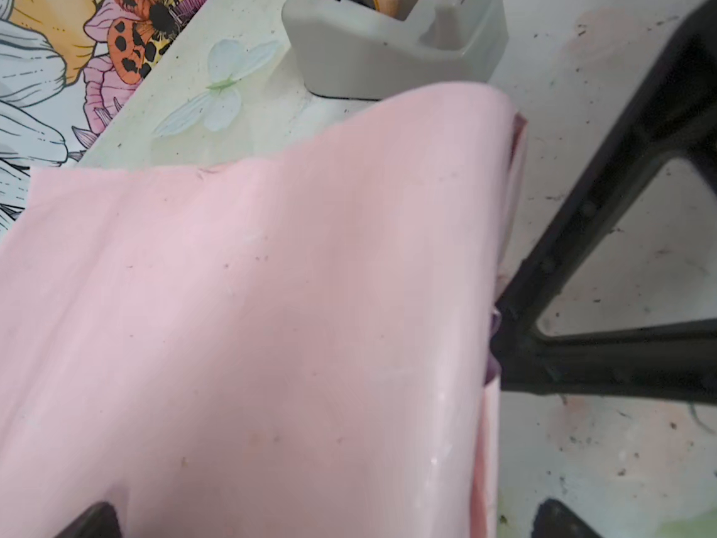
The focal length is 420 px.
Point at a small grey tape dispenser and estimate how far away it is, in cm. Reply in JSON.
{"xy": [393, 34], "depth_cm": 21.7}
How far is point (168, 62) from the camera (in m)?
0.392
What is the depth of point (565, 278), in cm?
9.5
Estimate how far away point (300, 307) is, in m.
0.104
